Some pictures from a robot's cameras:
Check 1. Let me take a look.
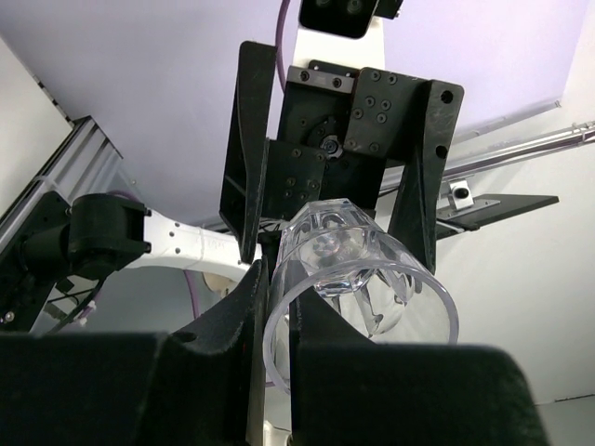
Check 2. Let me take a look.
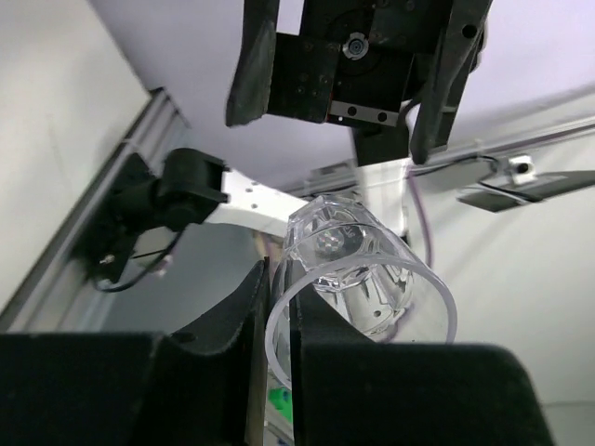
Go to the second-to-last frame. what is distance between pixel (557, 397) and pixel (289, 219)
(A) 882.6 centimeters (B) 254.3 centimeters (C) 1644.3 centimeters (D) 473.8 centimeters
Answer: (B)
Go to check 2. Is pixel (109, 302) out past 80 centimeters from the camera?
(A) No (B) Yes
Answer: (A)
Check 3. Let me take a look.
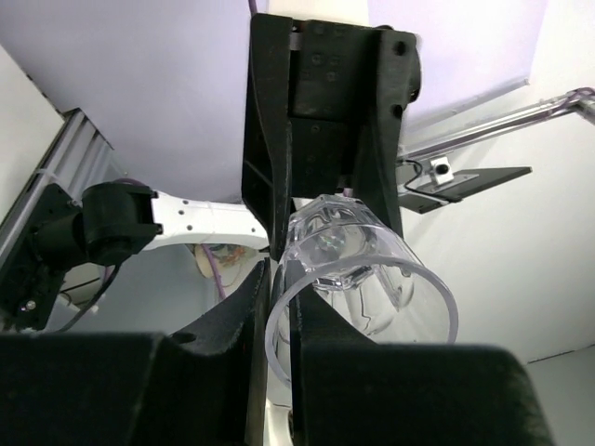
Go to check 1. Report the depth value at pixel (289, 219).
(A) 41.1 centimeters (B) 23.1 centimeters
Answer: (B)
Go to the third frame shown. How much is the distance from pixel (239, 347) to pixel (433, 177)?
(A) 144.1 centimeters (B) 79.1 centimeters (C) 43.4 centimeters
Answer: (B)
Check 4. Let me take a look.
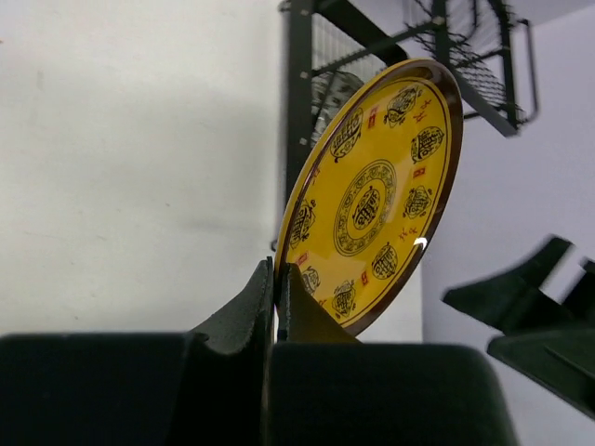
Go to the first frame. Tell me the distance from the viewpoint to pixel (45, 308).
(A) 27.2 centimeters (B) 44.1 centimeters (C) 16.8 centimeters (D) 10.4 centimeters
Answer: (B)
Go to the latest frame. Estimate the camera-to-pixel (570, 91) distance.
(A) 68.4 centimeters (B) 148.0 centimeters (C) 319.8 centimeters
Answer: (A)
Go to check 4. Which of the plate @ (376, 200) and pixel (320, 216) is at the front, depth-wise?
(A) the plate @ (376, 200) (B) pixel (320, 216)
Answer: (B)
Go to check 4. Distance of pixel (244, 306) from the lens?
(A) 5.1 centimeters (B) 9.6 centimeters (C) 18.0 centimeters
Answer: (B)
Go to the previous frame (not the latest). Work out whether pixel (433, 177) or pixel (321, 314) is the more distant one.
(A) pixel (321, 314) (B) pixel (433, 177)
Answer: (B)
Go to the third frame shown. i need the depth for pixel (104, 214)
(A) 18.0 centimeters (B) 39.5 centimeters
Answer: (B)
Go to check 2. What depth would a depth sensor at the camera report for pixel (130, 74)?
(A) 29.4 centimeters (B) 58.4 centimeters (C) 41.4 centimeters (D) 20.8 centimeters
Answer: (B)
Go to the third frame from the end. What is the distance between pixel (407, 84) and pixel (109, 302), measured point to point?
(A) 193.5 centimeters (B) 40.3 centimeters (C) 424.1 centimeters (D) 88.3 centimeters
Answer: (B)
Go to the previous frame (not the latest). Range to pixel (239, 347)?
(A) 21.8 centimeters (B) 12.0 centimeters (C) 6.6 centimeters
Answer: (C)
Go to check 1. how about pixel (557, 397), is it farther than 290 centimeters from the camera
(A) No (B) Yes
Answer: (A)
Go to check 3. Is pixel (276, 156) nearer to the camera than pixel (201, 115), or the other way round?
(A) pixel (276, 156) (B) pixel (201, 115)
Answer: (A)
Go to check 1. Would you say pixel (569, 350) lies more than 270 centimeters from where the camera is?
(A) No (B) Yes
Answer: (A)
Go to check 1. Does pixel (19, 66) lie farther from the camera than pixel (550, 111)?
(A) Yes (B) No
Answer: (B)
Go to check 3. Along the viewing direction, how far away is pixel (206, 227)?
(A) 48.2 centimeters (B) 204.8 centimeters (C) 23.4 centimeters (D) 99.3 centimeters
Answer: (A)
